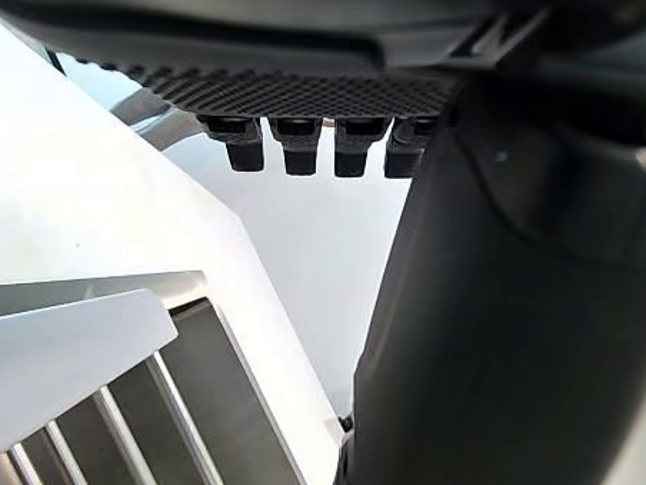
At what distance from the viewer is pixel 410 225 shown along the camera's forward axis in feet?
0.21

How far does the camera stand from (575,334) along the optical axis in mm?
51

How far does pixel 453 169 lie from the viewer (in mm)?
54

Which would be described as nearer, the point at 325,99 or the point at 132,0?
the point at 132,0

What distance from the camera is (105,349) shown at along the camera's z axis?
160 millimetres

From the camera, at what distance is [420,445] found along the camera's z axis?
0.06 meters

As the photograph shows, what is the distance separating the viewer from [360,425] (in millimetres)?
72

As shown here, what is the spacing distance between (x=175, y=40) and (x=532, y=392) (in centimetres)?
6.2

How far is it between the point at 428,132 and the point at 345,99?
31mm

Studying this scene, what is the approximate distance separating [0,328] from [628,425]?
0.14 meters

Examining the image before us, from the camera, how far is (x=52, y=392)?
0.12m

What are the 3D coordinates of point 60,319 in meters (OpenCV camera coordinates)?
(-0.088, 0.026, 0.144)

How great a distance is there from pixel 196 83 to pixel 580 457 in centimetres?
8.5

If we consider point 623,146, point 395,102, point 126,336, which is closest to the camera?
point 623,146

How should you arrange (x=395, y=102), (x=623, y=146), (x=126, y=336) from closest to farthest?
(x=623, y=146), (x=395, y=102), (x=126, y=336)

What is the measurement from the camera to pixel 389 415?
6.5 cm

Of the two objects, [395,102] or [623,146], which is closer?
[623,146]

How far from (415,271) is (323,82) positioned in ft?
0.12

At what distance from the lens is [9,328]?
118 millimetres

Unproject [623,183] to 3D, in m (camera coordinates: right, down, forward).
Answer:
(0.031, -0.006, 0.044)

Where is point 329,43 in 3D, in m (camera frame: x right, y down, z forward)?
(0.001, -0.023, 0.050)

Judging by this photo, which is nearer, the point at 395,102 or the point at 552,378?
the point at 552,378

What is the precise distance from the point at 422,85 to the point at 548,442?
0.176ft
